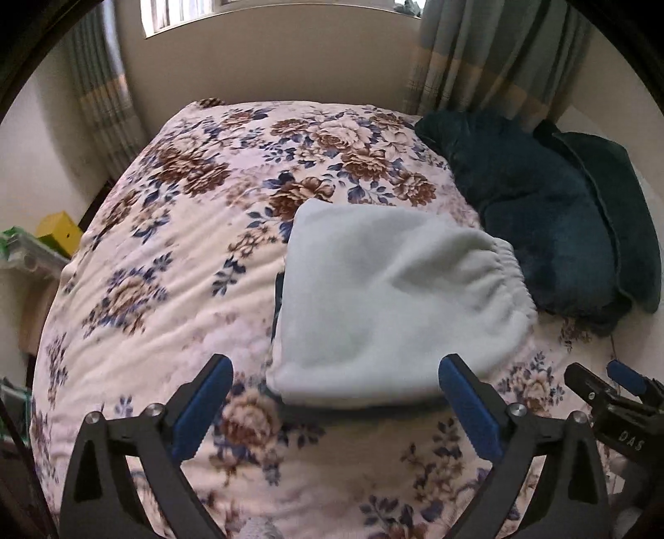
checking depth order, the floral bedspread at (x=166, y=269) or the spot at (x=364, y=458) nearer the camera?
The spot at (x=364, y=458)
checking depth order, the spot at (x=299, y=394) or the dark teal blanket at (x=548, y=215) nearer the camera?
The spot at (x=299, y=394)
checking depth order, the spot at (x=248, y=445) or the spot at (x=395, y=388) nearer the camera?
The spot at (x=395, y=388)
checking depth order, the spot at (x=172, y=211) or the spot at (x=171, y=158) nearer the camera?
The spot at (x=172, y=211)
Estimate how far from the lens the spot at (x=519, y=229) is. In cm, please.
49.0 centimeters
Report the point-to-point distance between the spot at (x=248, y=445) and the dark teal blanket at (x=548, y=215). In cm, please.
77.4 centimeters
